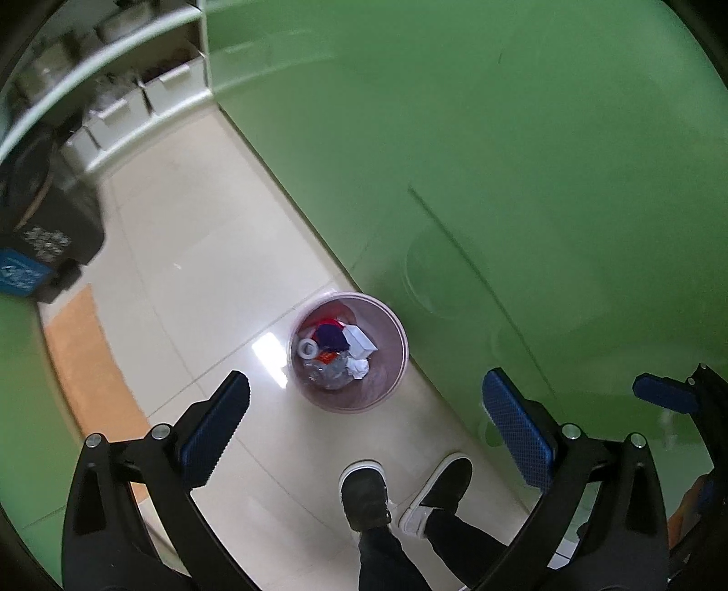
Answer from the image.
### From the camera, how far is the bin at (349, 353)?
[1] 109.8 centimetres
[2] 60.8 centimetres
2

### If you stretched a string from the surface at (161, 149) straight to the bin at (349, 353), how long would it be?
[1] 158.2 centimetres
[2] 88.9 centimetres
2

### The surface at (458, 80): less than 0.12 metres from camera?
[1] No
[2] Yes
1

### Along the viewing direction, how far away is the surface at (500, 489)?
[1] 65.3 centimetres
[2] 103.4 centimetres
1

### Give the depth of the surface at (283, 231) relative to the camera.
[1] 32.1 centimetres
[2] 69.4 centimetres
2

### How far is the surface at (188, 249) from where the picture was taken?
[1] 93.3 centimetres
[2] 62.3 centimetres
2

